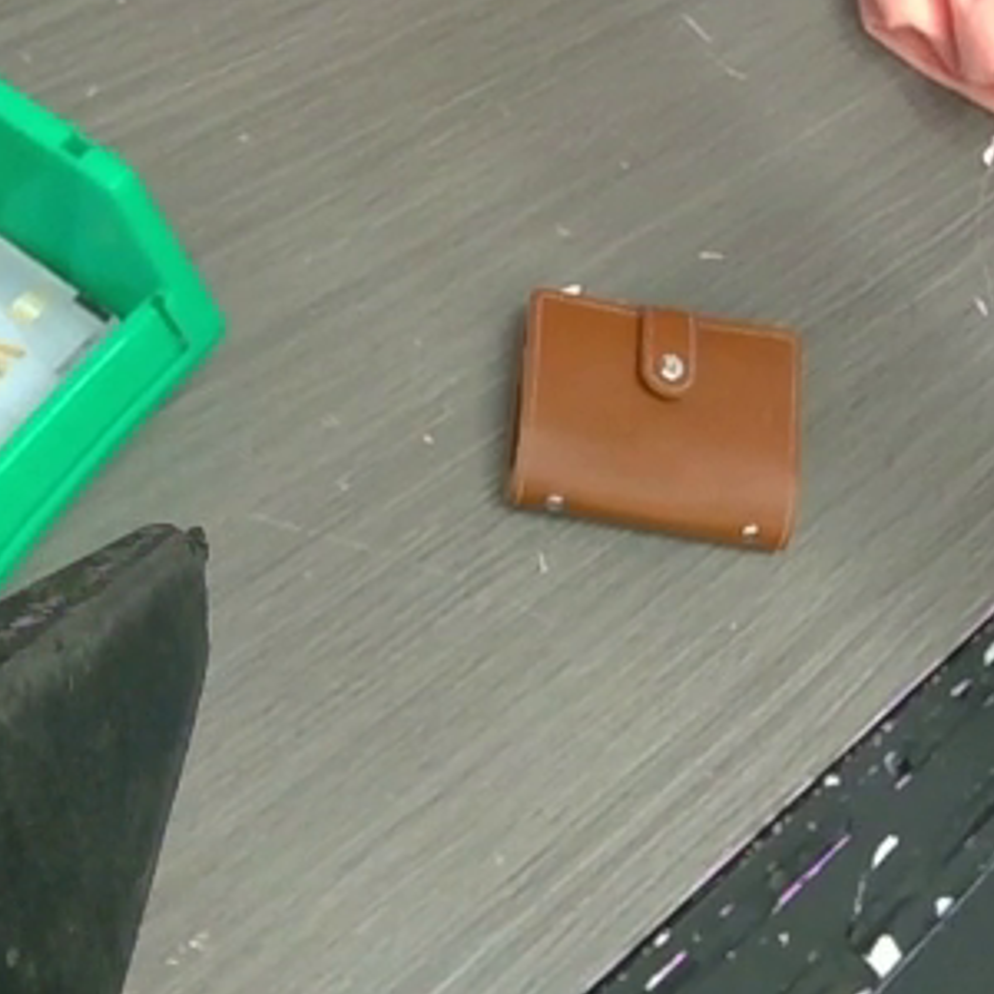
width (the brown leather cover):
10.3 cm
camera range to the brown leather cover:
51.1 cm
